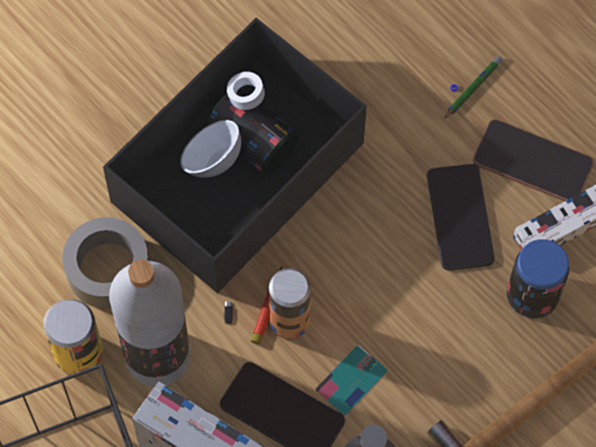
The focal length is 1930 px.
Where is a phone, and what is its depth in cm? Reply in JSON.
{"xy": [533, 160], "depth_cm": 266.8}
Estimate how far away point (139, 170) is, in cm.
264.5
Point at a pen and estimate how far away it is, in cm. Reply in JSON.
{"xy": [474, 86], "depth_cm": 270.8}
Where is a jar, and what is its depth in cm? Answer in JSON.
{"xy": [537, 278], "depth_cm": 247.9}
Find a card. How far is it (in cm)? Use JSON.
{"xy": [351, 380], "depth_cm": 255.3}
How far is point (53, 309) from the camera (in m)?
2.461
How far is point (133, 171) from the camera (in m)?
2.630
